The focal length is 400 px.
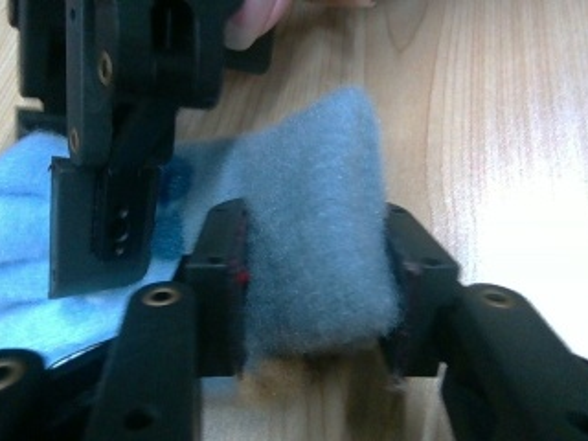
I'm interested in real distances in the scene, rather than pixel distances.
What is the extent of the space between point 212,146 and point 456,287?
8.2 cm

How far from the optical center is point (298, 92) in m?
0.146

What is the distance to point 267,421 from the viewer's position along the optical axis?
0.099 meters

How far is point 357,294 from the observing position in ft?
0.252

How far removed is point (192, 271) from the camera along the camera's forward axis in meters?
0.070

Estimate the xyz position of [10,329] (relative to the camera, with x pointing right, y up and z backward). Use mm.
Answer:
(-72, -28, -96)

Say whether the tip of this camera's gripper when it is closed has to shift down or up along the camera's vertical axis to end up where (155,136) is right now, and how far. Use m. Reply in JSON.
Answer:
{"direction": "up", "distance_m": 0.023}

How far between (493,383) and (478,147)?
0.085 meters

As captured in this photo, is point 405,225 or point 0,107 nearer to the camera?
point 405,225

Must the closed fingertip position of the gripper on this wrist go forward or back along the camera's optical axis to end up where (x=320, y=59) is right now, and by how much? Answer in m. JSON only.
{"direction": "forward", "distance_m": 0.038}

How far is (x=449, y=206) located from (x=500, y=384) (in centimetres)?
6.9

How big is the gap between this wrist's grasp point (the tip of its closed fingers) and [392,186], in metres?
0.033

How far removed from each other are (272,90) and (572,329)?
117mm

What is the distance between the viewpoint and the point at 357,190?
3.50 inches

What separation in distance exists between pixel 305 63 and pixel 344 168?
0.080 m

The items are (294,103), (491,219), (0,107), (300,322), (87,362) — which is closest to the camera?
(87,362)

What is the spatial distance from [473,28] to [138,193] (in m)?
0.129

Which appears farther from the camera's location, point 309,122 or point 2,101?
point 2,101

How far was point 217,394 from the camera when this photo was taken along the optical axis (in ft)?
0.338

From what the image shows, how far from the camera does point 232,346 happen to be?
70 millimetres

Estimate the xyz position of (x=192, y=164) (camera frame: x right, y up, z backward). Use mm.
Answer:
(-32, 17, -122)

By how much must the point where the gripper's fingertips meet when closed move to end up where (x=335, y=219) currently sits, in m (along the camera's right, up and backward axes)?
(0.006, 0.008, 0.030)

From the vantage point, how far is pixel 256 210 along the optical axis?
0.099 meters

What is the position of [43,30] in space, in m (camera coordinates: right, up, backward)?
(-0.062, 0.047, -0.094)

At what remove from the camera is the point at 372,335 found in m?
0.079

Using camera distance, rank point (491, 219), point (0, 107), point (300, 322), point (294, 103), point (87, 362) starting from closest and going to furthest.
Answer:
point (87, 362)
point (300, 322)
point (491, 219)
point (294, 103)
point (0, 107)

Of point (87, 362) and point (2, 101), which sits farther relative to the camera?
point (2, 101)
